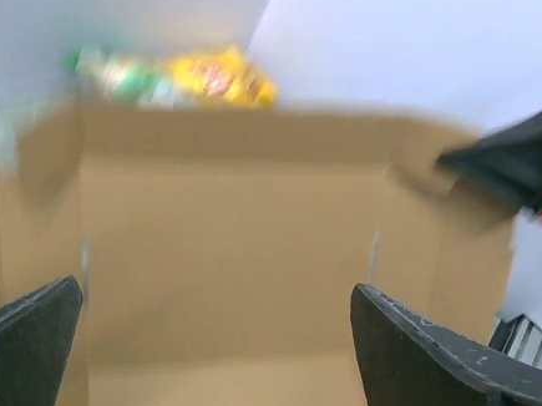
distance camera to point 143,279 ... 15.6 in
front-most of point 459,97, point 126,77 ... point 126,77
straight-line distance point 459,97 to point 216,192 ... 21.2 in
